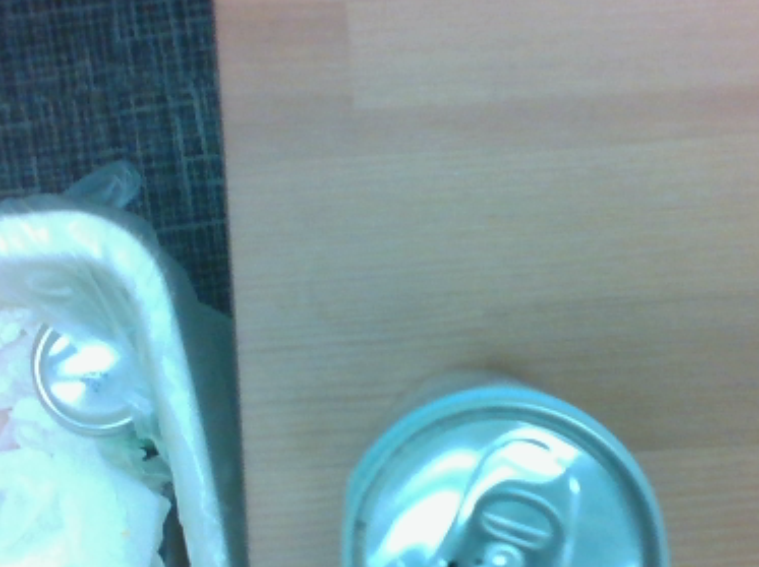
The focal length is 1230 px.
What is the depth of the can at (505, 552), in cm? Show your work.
Real span ≈ 5.4 cm
Edges: (344, 552), (668, 552)
Span in the image = 668 − 344 = 324 px
Depth = focal length × real span ÷ span in the image = 1230 × 5.4 ÷ 324 = 20.5 cm
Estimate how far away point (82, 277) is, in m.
0.43
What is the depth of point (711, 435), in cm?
34.3
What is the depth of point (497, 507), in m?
0.20
